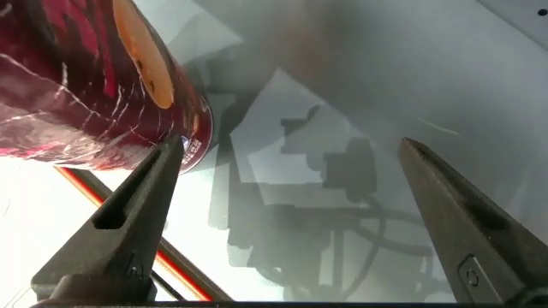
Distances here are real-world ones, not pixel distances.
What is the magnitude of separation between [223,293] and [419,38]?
25.6 cm

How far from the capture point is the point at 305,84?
0.738ft

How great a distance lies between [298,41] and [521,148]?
0.198 metres

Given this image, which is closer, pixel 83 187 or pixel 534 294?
pixel 534 294

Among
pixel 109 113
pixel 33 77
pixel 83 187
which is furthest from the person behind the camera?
pixel 83 187

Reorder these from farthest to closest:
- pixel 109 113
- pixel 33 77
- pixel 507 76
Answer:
pixel 507 76 > pixel 109 113 > pixel 33 77

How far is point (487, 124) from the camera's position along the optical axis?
0.224 m

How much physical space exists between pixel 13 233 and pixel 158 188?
174 millimetres

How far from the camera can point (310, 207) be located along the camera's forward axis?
0.201 m

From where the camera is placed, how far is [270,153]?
0.686ft

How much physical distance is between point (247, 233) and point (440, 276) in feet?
0.456

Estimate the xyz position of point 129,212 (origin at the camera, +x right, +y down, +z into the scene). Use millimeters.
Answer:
(-43, 18, 83)

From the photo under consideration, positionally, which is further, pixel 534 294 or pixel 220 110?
pixel 220 110

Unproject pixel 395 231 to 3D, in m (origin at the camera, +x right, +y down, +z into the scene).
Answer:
(0.088, 0.056, 0.201)

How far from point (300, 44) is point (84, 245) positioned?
212 millimetres

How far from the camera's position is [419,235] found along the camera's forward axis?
7.91 inches

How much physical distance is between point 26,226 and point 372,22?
12.16 inches

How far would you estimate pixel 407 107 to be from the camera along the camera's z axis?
225 mm

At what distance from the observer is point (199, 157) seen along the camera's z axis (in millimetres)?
194

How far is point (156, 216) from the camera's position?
94mm

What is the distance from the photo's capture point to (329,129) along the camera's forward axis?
217 mm

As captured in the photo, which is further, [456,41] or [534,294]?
[456,41]

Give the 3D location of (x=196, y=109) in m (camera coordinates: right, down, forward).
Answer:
(-0.046, -0.026, 0.168)
